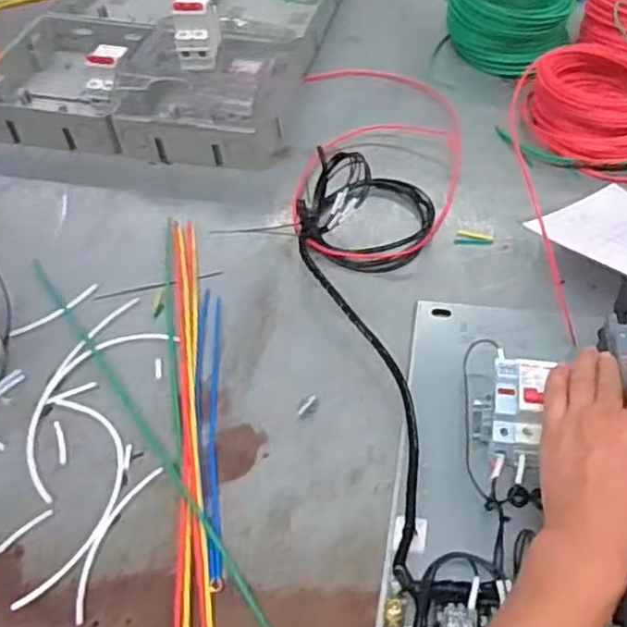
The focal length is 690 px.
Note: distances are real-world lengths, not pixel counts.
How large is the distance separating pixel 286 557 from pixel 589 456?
240 millimetres

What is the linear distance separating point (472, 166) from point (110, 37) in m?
0.517

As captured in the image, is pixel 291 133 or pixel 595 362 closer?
pixel 595 362

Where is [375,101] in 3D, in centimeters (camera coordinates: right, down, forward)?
(8.3, -28.0, 88.8)

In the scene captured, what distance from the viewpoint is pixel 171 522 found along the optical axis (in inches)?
23.14

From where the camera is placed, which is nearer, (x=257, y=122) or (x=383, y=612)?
(x=383, y=612)

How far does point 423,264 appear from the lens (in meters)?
0.731

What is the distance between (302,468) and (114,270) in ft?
0.987

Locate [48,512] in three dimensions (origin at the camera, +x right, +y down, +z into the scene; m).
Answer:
(-0.192, 0.146, 0.600)

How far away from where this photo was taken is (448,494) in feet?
1.855

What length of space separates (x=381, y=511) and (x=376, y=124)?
1.571 ft

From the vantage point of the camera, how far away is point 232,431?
2.060ft

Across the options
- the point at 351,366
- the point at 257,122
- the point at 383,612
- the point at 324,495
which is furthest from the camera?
the point at 257,122

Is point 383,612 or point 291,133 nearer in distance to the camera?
point 383,612

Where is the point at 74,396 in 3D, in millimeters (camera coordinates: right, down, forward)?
(-197, 66, 659)

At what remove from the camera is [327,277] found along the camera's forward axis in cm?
71.6

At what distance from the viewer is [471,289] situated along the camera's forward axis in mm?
701

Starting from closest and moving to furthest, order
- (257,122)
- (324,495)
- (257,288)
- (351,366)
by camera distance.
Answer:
(324,495)
(351,366)
(257,288)
(257,122)

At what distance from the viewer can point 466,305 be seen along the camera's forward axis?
676 mm

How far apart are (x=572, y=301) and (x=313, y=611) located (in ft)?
1.233

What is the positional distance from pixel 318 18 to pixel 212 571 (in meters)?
0.727

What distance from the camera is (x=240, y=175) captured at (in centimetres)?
84.3

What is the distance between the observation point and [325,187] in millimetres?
759
